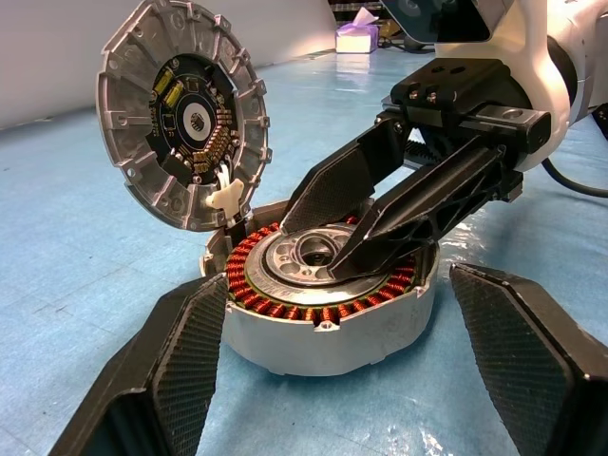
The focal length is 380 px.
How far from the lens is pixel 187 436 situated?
72 mm

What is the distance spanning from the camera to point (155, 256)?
0.21 metres

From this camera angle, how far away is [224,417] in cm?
12.6

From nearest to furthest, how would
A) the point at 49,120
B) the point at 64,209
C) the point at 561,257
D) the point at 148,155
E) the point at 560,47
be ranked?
1. the point at 148,155
2. the point at 560,47
3. the point at 561,257
4. the point at 64,209
5. the point at 49,120

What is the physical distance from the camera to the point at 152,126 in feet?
0.44

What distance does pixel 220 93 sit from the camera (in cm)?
16.3

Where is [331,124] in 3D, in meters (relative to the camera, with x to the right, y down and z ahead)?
(0.030, -0.124, 0.432)

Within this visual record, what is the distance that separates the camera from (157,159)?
0.14 metres

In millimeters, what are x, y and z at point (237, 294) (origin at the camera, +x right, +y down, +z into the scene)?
(-24, 23, 135)

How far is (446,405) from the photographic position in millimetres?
126

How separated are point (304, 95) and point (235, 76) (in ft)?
1.39

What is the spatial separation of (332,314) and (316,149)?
0.27 metres

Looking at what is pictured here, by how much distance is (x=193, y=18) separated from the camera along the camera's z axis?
0.14 m

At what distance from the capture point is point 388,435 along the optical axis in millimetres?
118

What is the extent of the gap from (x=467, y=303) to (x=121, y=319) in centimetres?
14.6

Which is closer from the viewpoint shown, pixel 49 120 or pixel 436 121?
pixel 436 121

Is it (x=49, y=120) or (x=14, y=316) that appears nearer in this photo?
(x=14, y=316)

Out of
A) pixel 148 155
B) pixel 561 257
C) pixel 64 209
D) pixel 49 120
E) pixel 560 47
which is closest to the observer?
pixel 148 155

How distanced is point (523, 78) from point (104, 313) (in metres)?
0.21

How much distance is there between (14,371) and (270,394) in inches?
4.03

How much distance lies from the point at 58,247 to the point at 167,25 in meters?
0.16

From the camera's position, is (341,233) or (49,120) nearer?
(341,233)

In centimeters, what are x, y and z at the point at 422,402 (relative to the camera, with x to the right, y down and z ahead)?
(4.0, 5.9, 12.8)
